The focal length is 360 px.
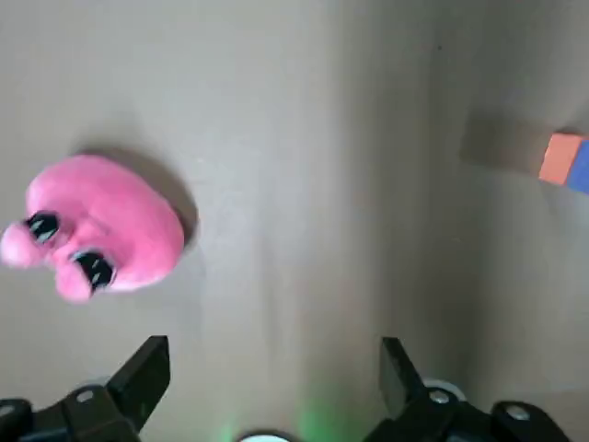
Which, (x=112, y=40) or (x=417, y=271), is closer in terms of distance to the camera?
(x=112, y=40)

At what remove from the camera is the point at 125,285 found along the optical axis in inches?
17.25

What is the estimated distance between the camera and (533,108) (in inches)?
18.74

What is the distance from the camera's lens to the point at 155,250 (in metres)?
0.447

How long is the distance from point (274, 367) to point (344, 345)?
0.419 ft

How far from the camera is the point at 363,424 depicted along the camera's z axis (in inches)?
25.94

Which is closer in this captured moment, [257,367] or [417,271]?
[417,271]

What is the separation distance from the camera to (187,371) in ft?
2.038

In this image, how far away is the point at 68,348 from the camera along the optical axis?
0.606 meters

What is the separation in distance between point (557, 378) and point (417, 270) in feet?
1.125

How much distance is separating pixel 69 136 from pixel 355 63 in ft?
1.319

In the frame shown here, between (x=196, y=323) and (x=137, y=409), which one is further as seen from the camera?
(x=196, y=323)

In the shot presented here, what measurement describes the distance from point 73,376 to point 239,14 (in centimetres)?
64.7

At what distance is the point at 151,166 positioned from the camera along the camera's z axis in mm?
504

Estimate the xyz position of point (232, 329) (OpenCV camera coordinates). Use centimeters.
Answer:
(-10.6, 17.1, 59.2)

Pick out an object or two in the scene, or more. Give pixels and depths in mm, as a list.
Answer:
- orange block (560, 157): 467 mm

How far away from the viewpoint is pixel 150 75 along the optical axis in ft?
1.526

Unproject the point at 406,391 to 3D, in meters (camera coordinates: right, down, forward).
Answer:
(0.032, 0.048, 0.104)
